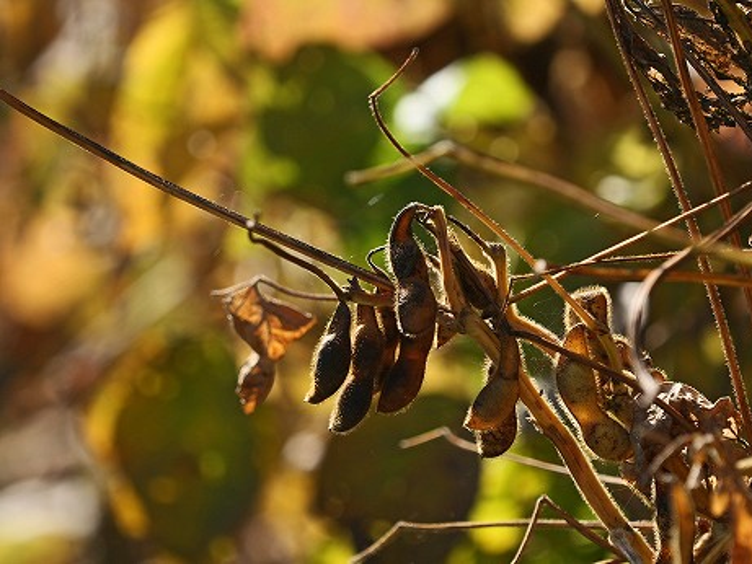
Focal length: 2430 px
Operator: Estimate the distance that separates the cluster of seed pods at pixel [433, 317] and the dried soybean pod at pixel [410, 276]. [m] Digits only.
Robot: 0.010
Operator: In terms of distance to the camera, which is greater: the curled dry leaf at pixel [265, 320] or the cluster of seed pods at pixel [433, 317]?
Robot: curled dry leaf
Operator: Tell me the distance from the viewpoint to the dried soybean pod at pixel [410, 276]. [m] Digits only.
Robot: 0.508
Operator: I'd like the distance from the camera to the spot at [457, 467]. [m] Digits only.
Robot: 0.820
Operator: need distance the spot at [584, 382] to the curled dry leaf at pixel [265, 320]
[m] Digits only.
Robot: 0.094
